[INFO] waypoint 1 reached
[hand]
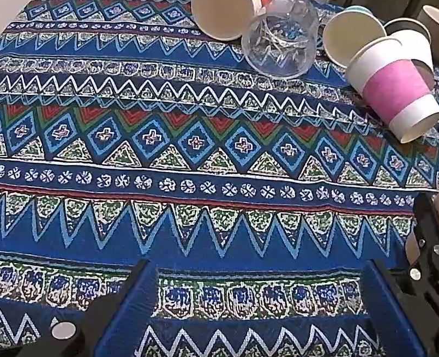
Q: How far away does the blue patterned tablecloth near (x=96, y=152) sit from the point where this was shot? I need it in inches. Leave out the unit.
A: 9.4
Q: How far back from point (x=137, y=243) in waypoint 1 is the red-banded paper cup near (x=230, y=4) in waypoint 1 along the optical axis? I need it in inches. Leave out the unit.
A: 4.7
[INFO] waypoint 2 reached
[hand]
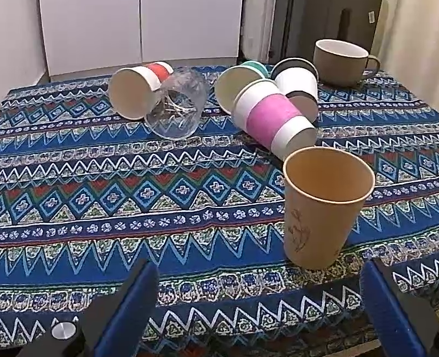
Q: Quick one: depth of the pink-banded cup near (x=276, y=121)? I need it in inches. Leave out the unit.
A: 14.5
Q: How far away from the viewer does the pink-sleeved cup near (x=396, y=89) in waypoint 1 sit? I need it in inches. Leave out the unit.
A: 10.8
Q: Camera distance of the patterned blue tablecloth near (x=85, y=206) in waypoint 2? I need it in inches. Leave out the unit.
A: 13.0
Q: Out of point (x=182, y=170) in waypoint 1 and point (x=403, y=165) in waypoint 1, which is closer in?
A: point (x=182, y=170) in waypoint 1
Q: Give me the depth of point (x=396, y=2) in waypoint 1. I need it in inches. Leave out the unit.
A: 38.3
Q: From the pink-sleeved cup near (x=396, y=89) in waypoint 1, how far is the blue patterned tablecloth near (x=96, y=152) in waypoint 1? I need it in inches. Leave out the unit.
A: 10.4
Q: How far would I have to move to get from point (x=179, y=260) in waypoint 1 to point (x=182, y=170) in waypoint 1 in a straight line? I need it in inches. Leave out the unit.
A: 2.7
